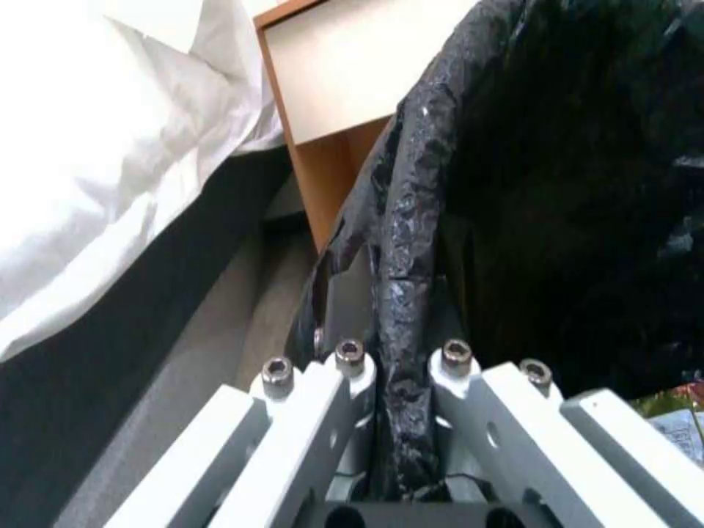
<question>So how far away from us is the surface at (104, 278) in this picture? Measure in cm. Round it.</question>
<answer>about 32cm</answer>
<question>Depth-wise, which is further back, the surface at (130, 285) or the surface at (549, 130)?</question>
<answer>the surface at (130, 285)</answer>
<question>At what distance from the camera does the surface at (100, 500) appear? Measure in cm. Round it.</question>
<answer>about 35cm</answer>
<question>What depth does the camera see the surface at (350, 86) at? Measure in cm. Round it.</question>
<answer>about 56cm</answer>
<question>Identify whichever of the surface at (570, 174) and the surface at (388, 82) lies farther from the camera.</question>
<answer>the surface at (388, 82)</answer>
